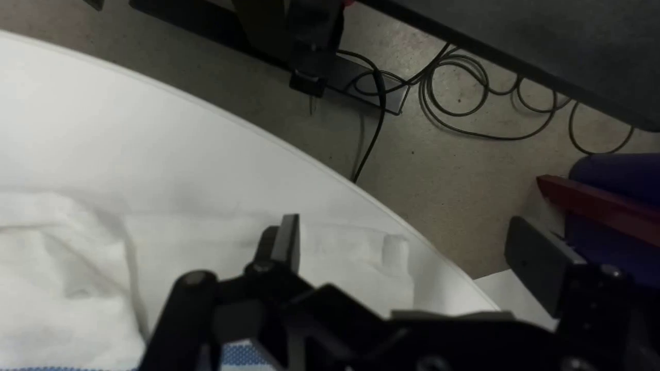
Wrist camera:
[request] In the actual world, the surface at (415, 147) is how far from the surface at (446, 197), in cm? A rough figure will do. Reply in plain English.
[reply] Straight-line distance, the surface at (415, 147) to the surface at (446, 197): 13 centimetres.
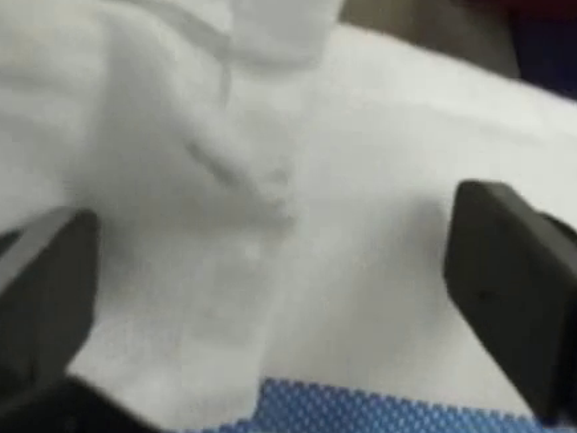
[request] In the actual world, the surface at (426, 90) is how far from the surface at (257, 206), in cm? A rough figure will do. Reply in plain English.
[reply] Straight-line distance, the surface at (426, 90) to the surface at (257, 206): 4 centimetres.
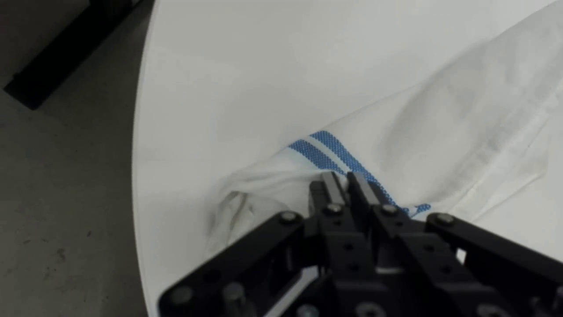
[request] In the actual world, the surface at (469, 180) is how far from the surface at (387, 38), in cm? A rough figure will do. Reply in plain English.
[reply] Straight-line distance, the surface at (469, 180) to the surface at (387, 38): 13 centimetres.
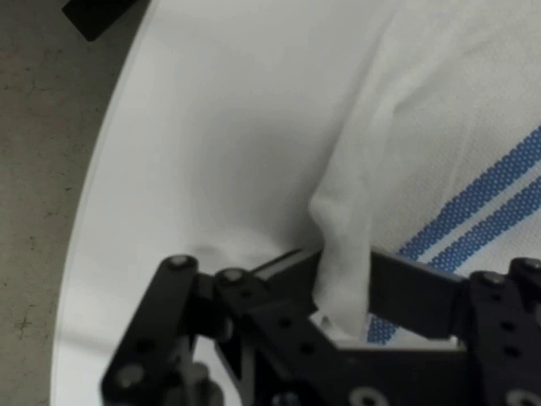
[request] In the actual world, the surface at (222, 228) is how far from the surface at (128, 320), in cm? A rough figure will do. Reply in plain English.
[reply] Straight-line distance, the surface at (222, 228) to the surface at (128, 320): 5 centimetres.
